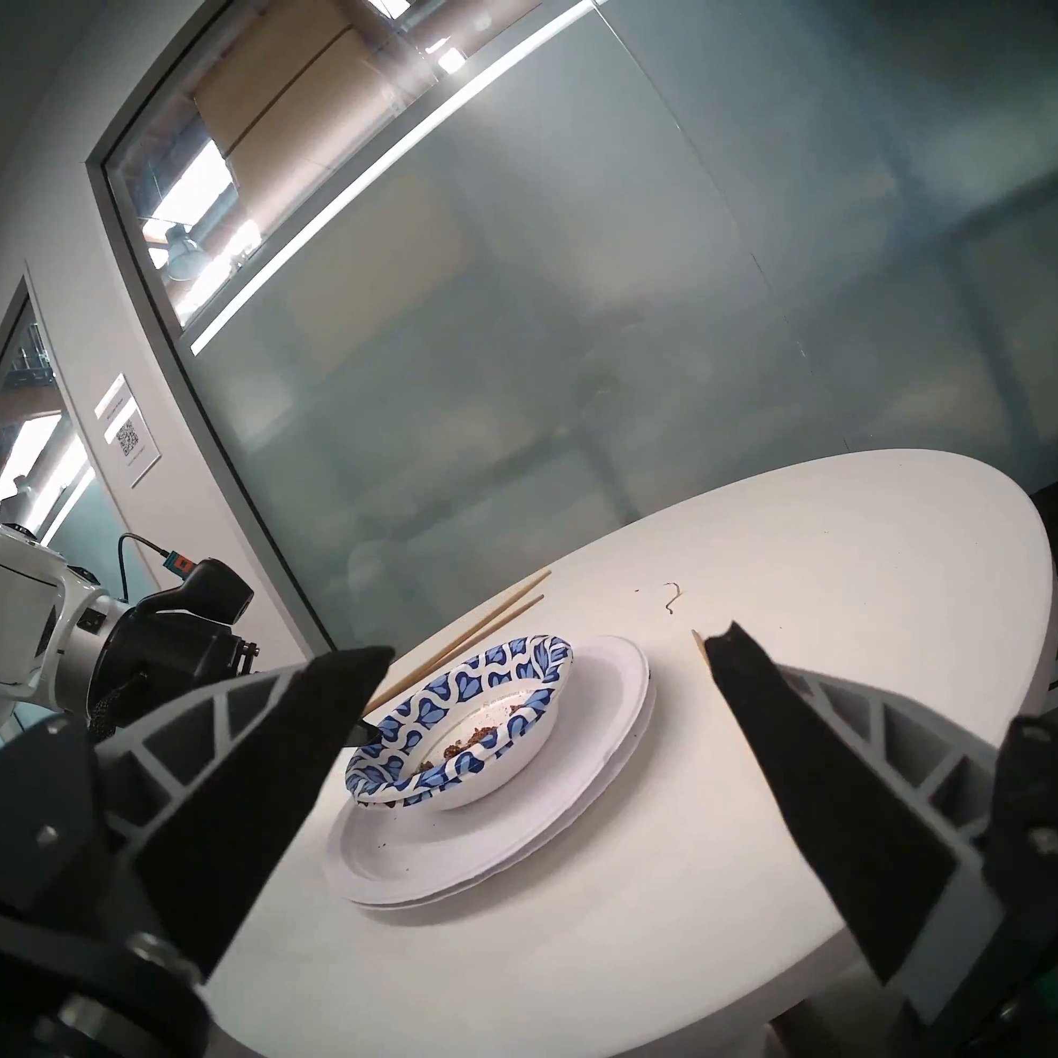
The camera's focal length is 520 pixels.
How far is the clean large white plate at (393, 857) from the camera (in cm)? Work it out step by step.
True size ≈ 22.0 cm
Opposite edges: (341, 896), (649, 680)
Apparent size = √((649 − 341)² + (896 − 680)²) = 376 px
Depth = focal length × true size ÷ apparent size = 520 × 22.0 ÷ 376 = 30.4 cm
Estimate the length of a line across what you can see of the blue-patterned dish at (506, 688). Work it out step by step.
True size ≈ 15.6 cm
Opposite edges: (354, 798), (569, 671)
Apparent size = √((569 − 354)² + (798 − 671)²) = 250 px
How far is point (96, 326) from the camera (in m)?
1.349
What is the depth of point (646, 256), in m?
0.934
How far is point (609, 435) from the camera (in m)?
1.055
